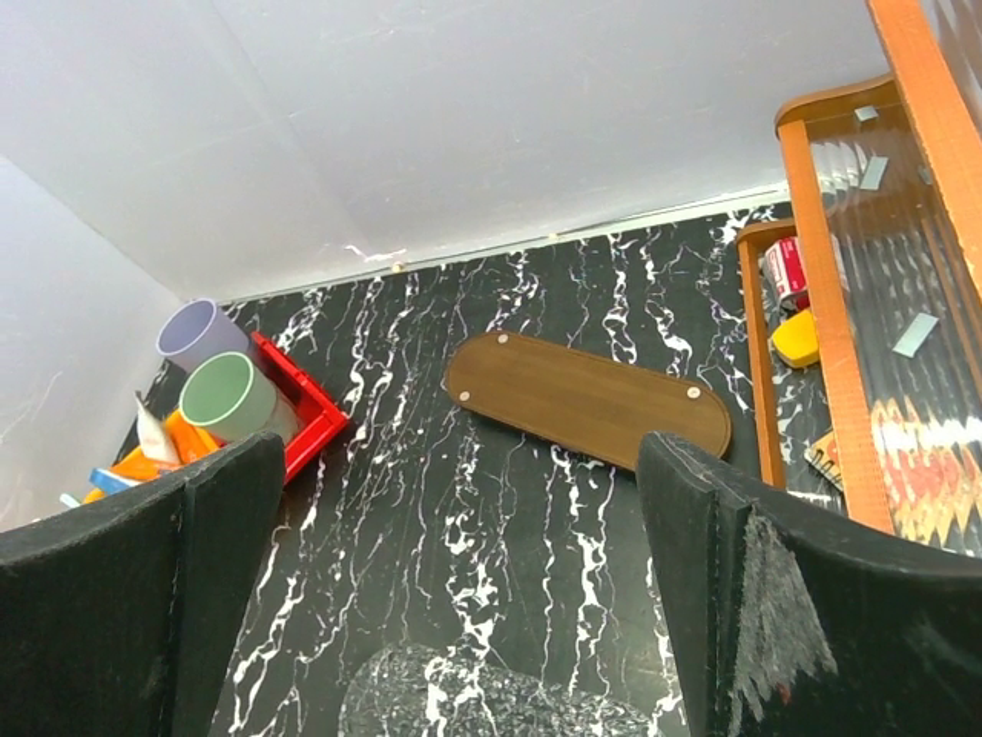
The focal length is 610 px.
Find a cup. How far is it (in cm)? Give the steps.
Pixel: (247, 410)
Edges: (212, 433), (269, 380)
Apparent size = √((269 − 212)² + (433 − 380)²) = 78 px
Physical size ≈ 7.7 cm
Distance from the camera = focal length × physical size / apparent size = 610 × 7.7 / 78 = 60.2 cm
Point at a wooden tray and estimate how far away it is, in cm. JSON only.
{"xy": [594, 406], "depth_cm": 57.4}
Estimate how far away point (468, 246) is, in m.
0.815
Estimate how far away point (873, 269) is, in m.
0.397
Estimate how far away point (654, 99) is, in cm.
63.0
